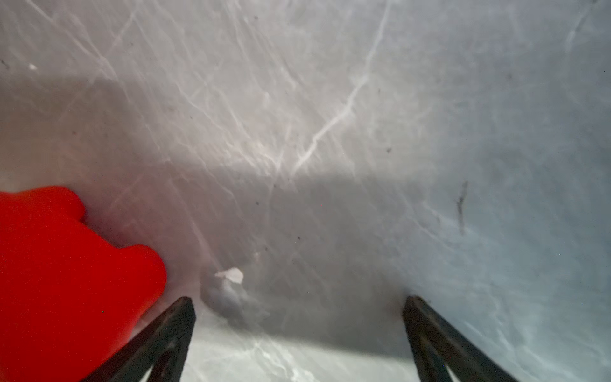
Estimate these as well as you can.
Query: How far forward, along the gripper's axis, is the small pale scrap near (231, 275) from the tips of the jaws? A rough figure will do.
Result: 12 mm.
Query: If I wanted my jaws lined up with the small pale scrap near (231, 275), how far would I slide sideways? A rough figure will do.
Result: Left by 33 mm.
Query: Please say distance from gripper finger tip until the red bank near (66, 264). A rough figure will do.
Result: 91 mm.
